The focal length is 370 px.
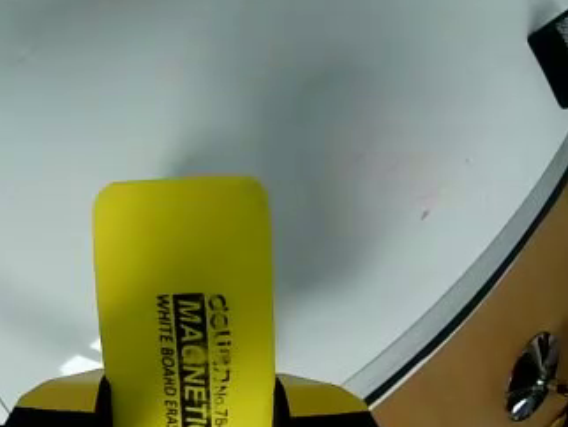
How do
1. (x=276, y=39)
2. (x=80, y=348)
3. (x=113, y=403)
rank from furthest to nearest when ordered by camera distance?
(x=276, y=39) → (x=80, y=348) → (x=113, y=403)

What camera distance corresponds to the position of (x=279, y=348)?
0.18 m

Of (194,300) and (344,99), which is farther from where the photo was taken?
(344,99)

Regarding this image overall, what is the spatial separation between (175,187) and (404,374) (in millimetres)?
187

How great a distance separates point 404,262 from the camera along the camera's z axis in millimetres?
205

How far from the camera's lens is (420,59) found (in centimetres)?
22.1

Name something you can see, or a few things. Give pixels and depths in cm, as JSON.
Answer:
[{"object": "eraser", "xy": [184, 314], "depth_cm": 8.6}]

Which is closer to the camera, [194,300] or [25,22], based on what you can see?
[194,300]

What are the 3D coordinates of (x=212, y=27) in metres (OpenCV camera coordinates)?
(-0.036, -0.106, 0.191)

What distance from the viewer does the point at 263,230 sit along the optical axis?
0.315 ft

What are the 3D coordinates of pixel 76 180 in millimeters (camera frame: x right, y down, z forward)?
(-104, -17, 167)

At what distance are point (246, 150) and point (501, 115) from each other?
19.5 cm

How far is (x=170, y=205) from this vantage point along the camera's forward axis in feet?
0.29

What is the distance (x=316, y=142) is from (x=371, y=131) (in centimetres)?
3.5

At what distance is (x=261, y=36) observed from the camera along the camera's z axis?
197mm

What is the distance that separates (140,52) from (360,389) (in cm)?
22.6

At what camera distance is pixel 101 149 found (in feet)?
0.56

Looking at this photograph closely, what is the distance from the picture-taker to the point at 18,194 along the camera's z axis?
15.9cm
